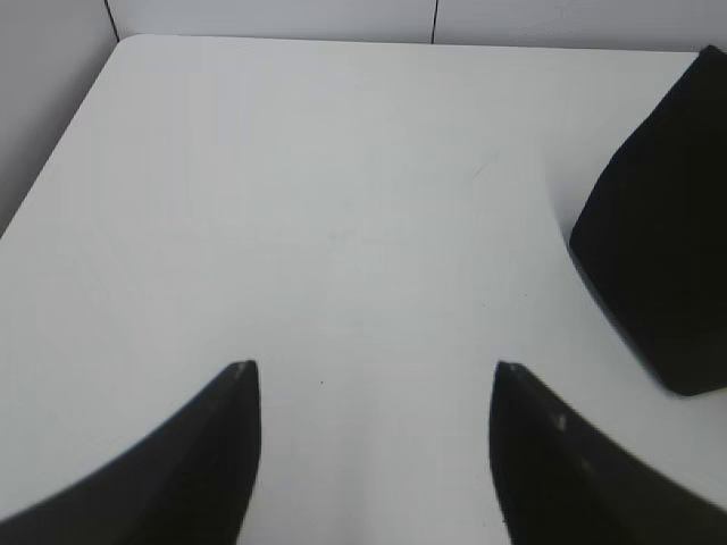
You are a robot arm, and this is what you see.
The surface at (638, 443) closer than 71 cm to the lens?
Yes
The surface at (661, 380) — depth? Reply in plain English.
Somewhere near 40.2 cm.
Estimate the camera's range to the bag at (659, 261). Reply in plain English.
38.8 cm or so.
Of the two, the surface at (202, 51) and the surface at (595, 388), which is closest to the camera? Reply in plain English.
The closer one is the surface at (595, 388).
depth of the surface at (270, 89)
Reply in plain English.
Maybe 65.5 cm.
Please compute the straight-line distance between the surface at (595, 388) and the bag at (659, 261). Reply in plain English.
9.9 cm
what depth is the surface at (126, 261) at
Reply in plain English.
I'd say 47.2 cm.
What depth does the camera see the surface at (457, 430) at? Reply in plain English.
Depth: 37.4 cm.
